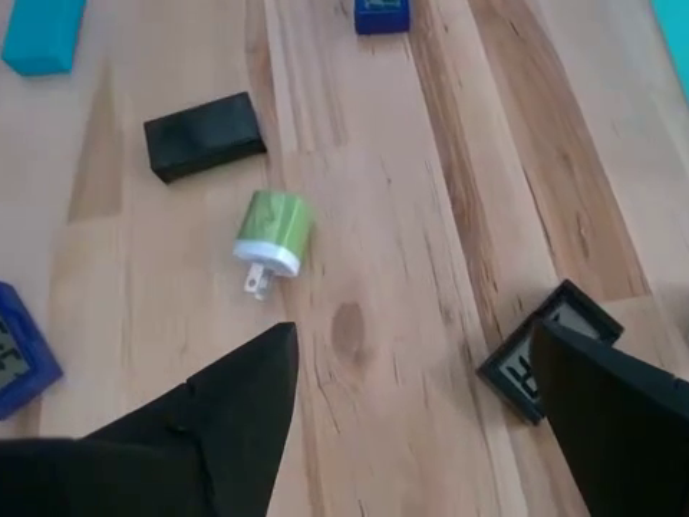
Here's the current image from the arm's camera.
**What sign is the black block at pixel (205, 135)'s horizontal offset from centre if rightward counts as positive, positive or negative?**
negative

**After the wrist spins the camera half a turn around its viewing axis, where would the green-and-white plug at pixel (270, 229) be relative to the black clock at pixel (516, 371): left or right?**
right

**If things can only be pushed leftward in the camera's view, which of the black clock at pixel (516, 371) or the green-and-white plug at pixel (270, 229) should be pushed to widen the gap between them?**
the green-and-white plug

